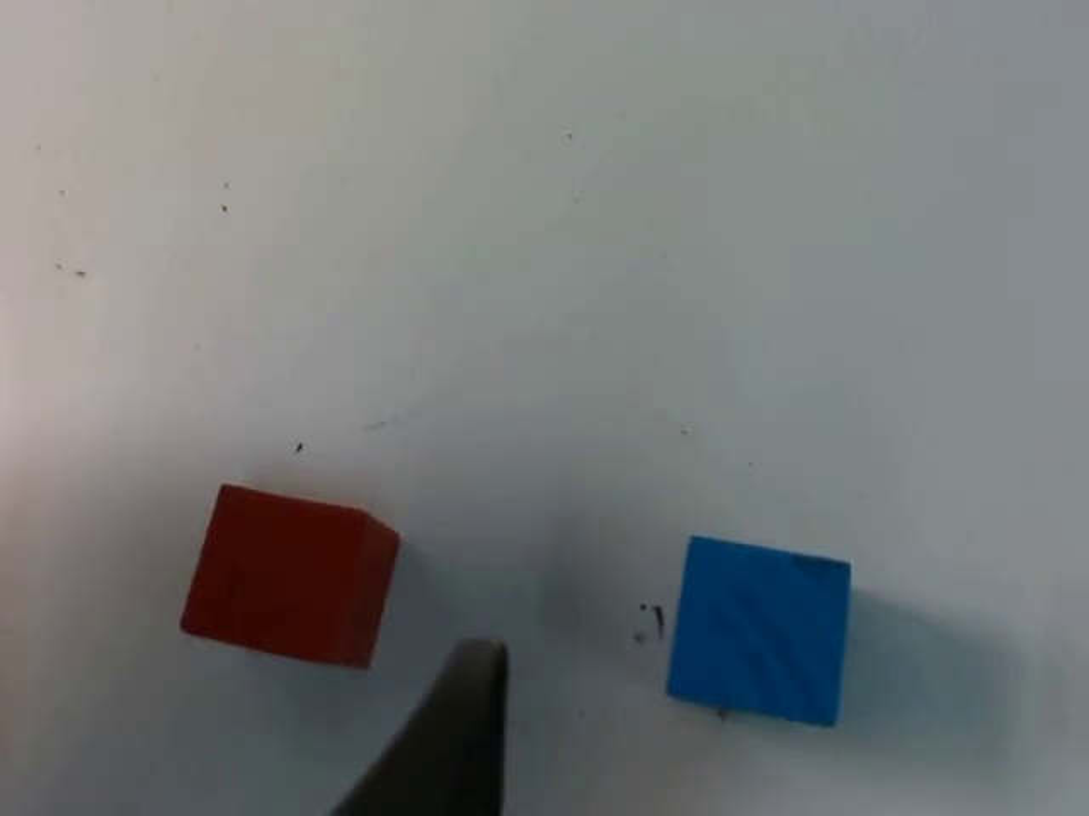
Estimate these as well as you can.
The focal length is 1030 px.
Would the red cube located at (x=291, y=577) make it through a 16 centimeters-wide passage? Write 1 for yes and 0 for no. 1
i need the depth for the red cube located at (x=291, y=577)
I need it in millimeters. 329 millimeters
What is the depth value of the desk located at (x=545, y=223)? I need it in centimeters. 41.1 centimeters
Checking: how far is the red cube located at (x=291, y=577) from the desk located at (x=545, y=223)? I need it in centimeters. 17.3 centimeters
